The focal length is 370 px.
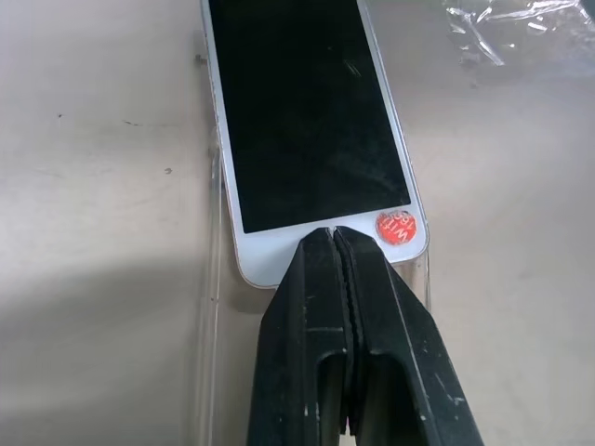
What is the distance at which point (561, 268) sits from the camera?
4.29 inches

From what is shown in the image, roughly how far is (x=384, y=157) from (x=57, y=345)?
0.332ft

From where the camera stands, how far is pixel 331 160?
10.9 cm

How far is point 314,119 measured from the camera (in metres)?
0.11

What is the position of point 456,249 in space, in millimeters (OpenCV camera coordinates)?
(48, 8, 110)

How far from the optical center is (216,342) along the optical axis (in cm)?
9.4

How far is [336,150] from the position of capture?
110 mm

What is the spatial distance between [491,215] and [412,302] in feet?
0.21

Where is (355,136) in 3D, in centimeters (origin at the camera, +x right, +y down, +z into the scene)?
(1.8, -2.7, 11.2)

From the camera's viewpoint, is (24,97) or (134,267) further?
(24,97)

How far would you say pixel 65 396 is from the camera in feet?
0.28

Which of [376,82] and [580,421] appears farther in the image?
[376,82]

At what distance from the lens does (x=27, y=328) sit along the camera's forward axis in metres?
0.09

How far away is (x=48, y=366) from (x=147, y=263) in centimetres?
3.3

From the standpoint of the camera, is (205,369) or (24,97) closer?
(205,369)

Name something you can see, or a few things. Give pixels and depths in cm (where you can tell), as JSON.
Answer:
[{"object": "clear case", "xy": [217, 307]}, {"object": "phone", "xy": [307, 122], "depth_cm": 11.3}, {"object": "little orange sticker", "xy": [397, 228], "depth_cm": 10.4}]

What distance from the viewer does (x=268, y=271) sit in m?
0.10

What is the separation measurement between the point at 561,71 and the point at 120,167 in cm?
16.9
